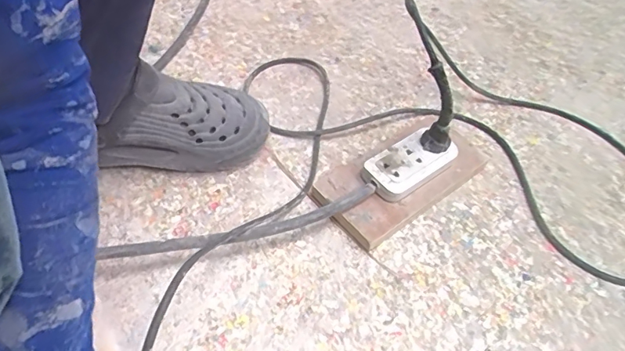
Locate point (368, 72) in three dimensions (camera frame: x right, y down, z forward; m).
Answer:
(0.087, -0.160, 0.733)

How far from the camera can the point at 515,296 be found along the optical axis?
0.50 metres

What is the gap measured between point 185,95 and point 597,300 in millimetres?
514

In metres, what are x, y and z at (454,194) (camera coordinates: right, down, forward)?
(0.175, 0.024, 0.579)

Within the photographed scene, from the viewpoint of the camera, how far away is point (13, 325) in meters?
0.27

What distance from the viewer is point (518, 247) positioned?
542 millimetres

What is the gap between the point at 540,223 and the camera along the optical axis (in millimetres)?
565

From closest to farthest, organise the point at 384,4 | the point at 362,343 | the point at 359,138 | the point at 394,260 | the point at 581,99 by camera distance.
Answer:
the point at 362,343 < the point at 394,260 < the point at 359,138 < the point at 581,99 < the point at 384,4

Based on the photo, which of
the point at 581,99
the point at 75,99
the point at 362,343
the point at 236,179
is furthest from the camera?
the point at 581,99

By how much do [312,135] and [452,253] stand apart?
0.24 metres

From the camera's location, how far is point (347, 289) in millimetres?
496

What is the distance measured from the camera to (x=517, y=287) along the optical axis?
0.51m

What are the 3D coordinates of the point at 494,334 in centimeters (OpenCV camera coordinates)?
(18.4, 16.0, 47.5)

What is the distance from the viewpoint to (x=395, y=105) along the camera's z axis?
2.247 feet

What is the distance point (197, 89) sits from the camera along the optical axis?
22.99 inches

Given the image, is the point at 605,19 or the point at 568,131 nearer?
the point at 568,131

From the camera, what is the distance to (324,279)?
502mm

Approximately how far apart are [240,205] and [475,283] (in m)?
0.28

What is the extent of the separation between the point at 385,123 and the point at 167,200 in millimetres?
309

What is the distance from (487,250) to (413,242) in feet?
0.28

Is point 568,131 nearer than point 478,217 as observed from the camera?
No

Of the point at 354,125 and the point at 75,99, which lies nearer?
the point at 75,99

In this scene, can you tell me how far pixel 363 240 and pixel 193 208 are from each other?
0.655 feet
